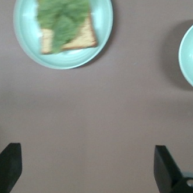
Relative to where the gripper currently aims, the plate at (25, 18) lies 14.9 centimeters left and 14.7 centimeters up.
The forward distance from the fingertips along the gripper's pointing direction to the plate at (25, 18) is 31.3 centimeters.
